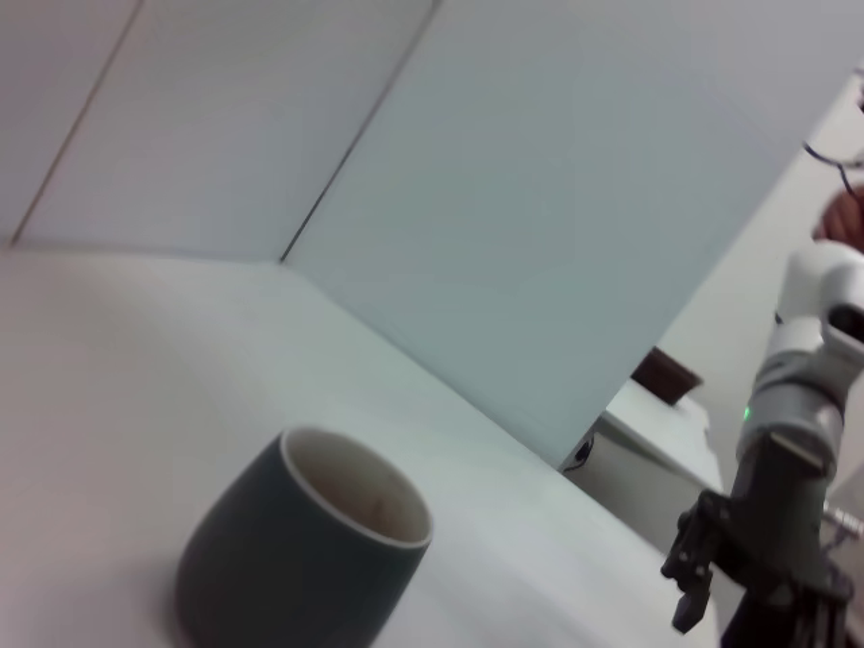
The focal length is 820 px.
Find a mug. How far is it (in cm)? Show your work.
Pixel: (305, 552)
Edge pixels: (212, 508), (393, 610)
Apparent size = √((393 - 212)² + (610 - 508)²) = 208 px
Physical size ≈ 8.6 cm
Depth = focal length · physical size / apparent size = 820 · 8.6 / 208 = 33.9 cm
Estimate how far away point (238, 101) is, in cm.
68.1
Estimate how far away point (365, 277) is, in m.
0.929
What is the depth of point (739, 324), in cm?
240.9
